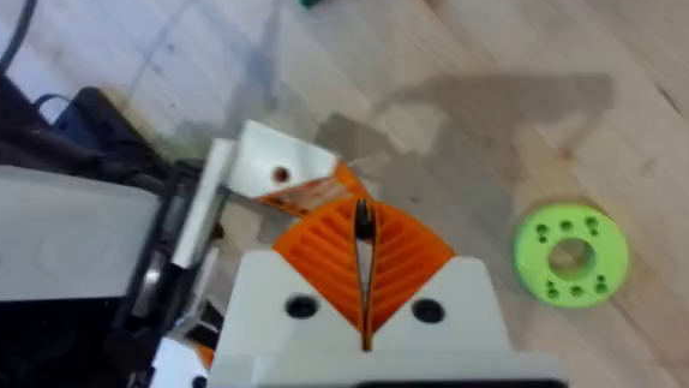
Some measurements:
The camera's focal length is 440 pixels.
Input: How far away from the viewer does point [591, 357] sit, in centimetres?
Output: 39.8 cm
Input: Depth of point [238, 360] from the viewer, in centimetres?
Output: 9.9 cm
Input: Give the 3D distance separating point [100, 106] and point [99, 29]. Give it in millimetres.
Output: 76 mm
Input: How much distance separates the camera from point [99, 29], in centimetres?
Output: 43.0 cm
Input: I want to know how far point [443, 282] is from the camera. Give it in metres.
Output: 0.125 m
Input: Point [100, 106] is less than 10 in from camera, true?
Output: no
